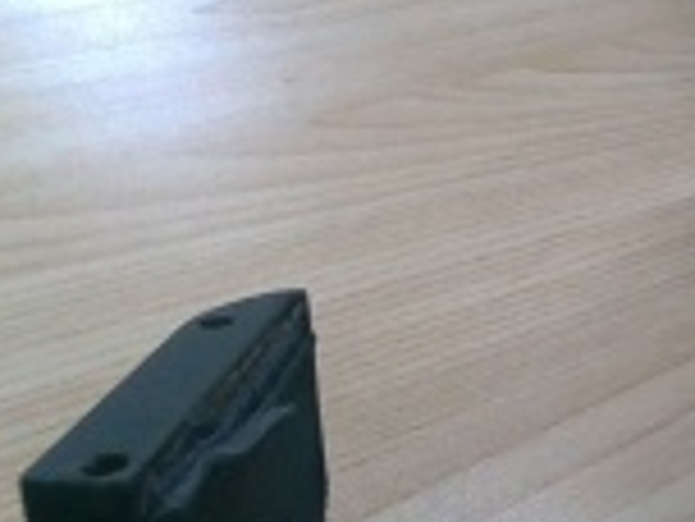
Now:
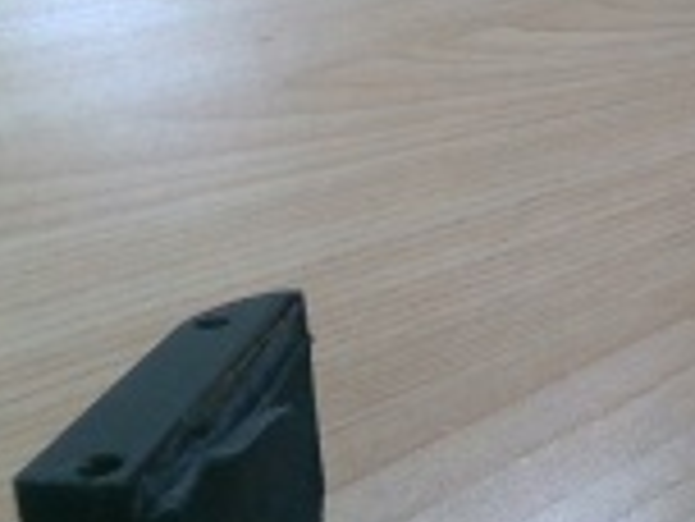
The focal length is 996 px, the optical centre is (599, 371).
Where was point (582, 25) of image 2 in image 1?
[601, 66]
